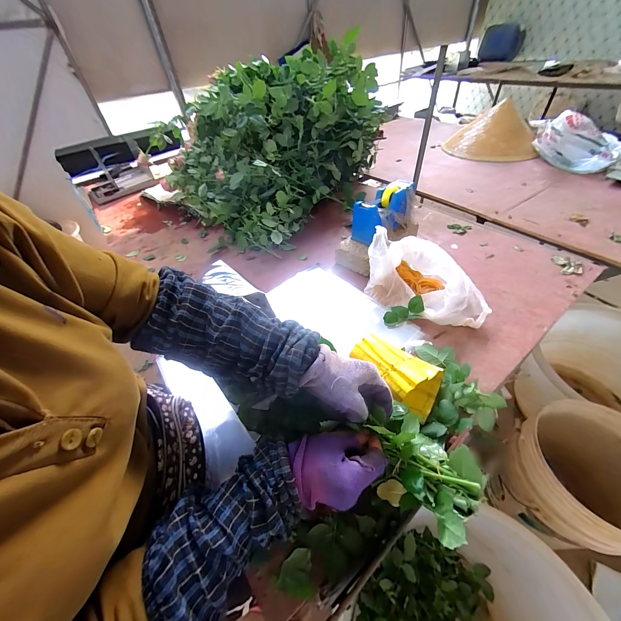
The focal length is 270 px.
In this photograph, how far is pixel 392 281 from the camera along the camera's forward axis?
0.599 m

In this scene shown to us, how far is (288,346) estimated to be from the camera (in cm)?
29.9

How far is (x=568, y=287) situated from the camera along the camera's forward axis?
59.4 cm

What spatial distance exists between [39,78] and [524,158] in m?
2.446

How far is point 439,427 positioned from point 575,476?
32.74 inches

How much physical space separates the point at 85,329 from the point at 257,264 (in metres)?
0.563

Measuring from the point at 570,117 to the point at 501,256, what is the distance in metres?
0.820

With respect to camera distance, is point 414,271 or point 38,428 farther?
point 414,271

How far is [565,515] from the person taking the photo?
25.19 inches

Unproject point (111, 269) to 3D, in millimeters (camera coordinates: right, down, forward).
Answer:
(-192, -39, 260)

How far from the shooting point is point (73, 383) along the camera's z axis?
18.6 centimetres

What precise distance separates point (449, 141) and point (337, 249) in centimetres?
106.4

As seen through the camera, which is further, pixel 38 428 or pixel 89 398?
pixel 89 398

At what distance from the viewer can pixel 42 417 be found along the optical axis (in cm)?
16.2

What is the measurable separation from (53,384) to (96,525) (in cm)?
9.7

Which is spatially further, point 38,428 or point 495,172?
point 495,172

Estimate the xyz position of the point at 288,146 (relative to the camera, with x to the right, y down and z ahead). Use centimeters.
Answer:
(-6.8, -50.0, 82.7)

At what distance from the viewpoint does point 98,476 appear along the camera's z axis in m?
0.189

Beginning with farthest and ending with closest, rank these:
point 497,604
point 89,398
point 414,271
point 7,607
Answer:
point 497,604
point 414,271
point 89,398
point 7,607

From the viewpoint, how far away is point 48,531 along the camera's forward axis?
15.5 cm

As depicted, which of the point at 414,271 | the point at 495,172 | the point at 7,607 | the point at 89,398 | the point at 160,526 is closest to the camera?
the point at 7,607

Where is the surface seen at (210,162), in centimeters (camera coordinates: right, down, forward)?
(-34.2, -50.3, 92.2)

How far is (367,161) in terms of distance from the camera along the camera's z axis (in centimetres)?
110.7
